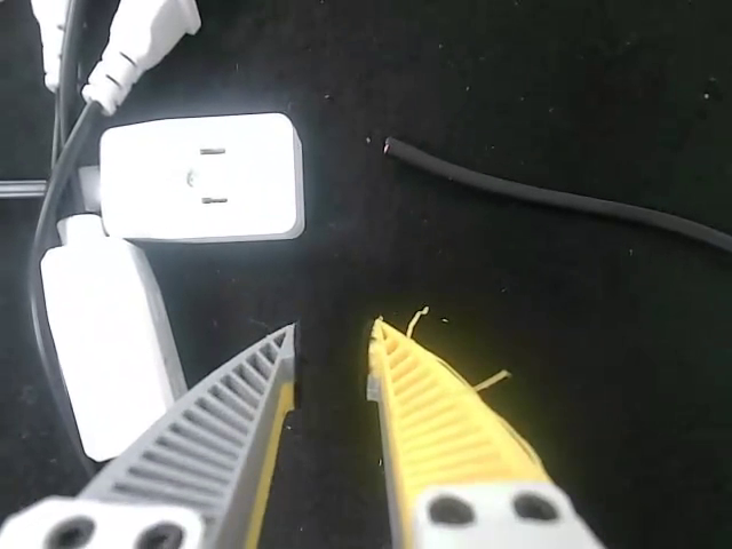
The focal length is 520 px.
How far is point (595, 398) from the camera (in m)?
0.153
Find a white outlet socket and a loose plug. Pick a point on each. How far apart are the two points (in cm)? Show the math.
White outlet socket: at (201, 177), depth: about 13.0 cm
Loose plug: at (138, 47), depth: about 13.3 cm
Offset across the image: about 3.7 cm
Depth offset = 13.3 - 13.0 = 0.3 cm
Straight-line distance = sqrt(offset across the image^2 + depth offset^2) = sqrt(3.7^2 + 0.3^2) = 3.7 cm
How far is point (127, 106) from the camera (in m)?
0.147
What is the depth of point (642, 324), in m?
0.155
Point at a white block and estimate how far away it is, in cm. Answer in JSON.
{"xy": [110, 336], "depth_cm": 11.9}
